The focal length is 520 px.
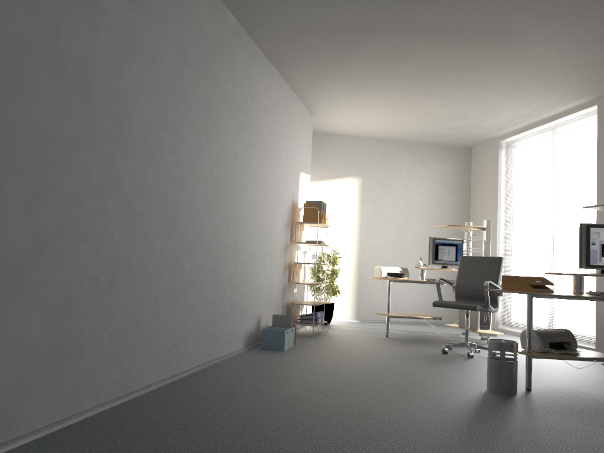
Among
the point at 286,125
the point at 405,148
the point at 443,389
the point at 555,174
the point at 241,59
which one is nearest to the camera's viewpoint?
the point at 443,389

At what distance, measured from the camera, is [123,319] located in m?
3.09

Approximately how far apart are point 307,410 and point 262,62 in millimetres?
3610

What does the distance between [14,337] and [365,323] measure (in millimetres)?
6299

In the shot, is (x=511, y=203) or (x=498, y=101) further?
(x=511, y=203)

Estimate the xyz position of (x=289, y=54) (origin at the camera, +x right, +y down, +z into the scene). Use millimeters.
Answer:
(-124, -1759, 5350)

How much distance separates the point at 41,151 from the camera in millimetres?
2411

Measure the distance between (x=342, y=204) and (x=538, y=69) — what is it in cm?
371

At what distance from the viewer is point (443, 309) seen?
8669 millimetres

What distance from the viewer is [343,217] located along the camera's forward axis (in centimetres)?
839

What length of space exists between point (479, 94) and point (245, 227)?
3.35 metres

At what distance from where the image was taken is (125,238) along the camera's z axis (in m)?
3.09

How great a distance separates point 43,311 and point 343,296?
618cm

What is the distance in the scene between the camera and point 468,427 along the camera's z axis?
9.47 feet

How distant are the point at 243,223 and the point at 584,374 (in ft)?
11.1

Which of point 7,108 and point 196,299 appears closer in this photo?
point 7,108

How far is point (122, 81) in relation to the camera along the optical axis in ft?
9.88

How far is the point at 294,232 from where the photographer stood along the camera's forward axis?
6.47 metres

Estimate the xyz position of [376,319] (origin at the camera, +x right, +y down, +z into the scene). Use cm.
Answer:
(119, 149, 840)

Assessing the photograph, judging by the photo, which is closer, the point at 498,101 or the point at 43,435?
the point at 43,435

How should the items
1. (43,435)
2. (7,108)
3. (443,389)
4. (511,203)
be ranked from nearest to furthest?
(7,108)
(43,435)
(443,389)
(511,203)

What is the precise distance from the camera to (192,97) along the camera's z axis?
3.86 meters

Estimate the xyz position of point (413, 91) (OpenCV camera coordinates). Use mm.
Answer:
(1335, -1618, 6280)
